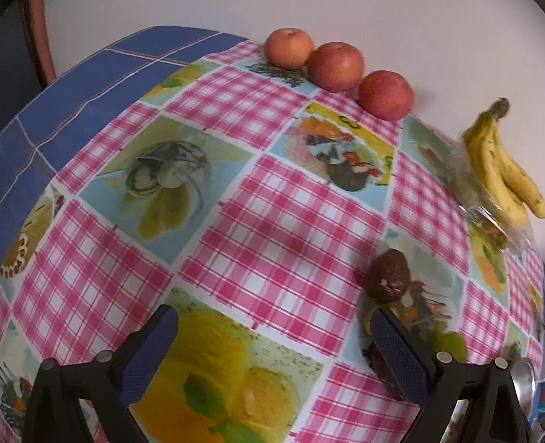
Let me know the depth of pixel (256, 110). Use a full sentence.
Relative to the camera, pixel (256, 110) sits at a depth of 8.8 in.
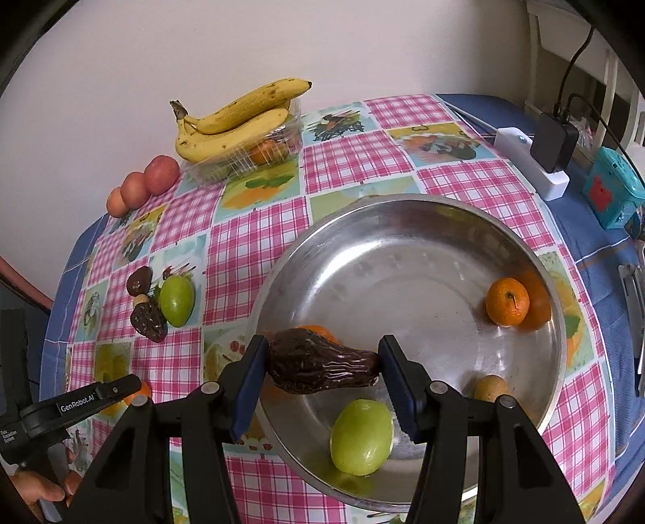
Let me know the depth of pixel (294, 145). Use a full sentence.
Relative to the camera, pixel (294, 145) sits at a depth of 12.4 in.
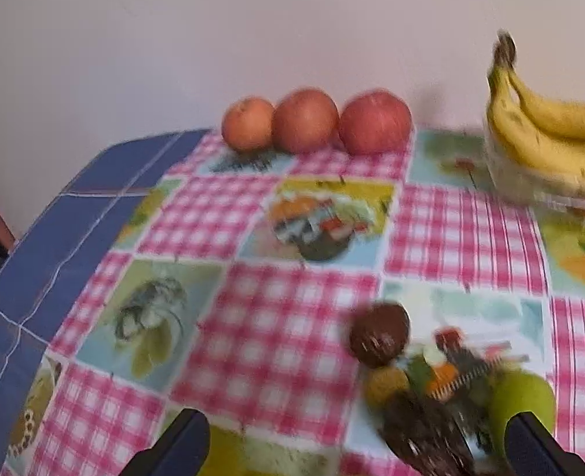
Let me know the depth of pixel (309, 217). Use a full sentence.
Relative to the camera, pixel (309, 217) sits at a depth of 12.2 in.
